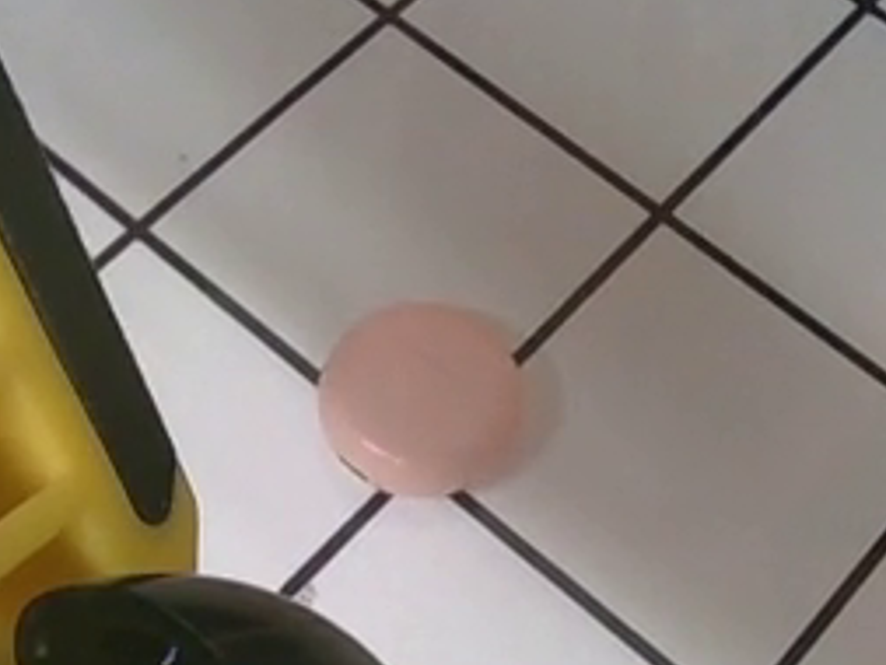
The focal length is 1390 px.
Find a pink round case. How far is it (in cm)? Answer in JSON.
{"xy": [421, 397], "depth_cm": 33.2}
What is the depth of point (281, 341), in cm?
35.7
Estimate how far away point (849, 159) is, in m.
0.384
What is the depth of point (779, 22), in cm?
40.2
